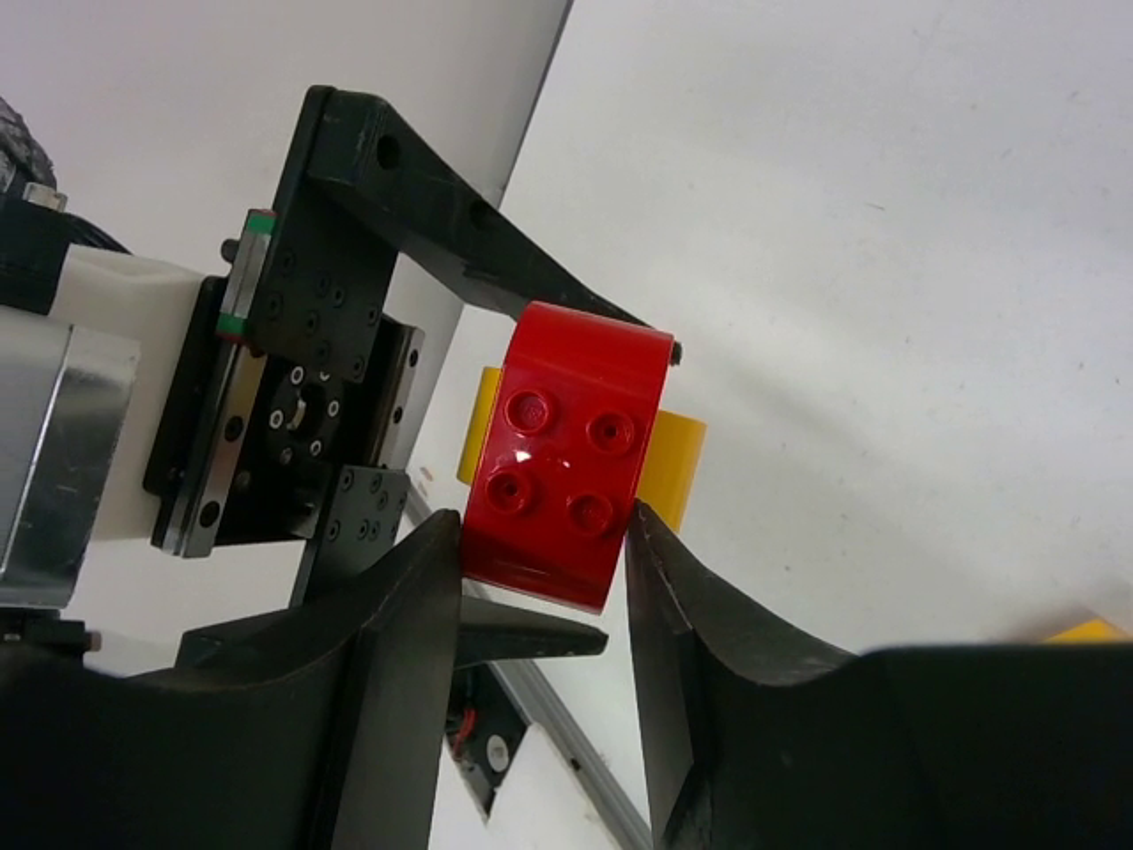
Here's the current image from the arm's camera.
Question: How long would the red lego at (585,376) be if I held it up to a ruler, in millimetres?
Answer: Looks like 57 millimetres.

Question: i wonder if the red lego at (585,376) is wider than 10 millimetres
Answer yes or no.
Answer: Yes.

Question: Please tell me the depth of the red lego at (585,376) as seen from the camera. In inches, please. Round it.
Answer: 5 inches.

